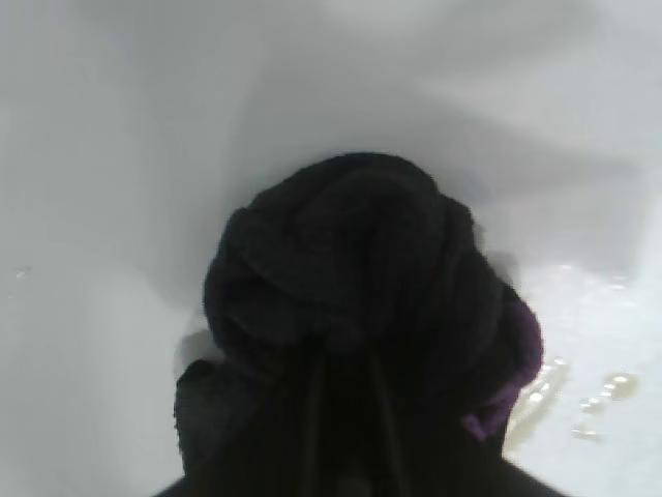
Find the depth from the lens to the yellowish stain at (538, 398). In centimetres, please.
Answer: Depth: 13.3 centimetres.
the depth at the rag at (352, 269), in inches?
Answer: Somewhere near 4.5 inches.
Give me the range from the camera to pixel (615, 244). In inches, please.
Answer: Roughly 4.7 inches.
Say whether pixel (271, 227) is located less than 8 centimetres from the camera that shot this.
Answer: Nope.
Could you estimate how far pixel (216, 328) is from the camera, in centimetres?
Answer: Roughly 12.2 centimetres.
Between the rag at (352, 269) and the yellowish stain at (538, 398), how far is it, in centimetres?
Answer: About 6.0 centimetres, straight-line.
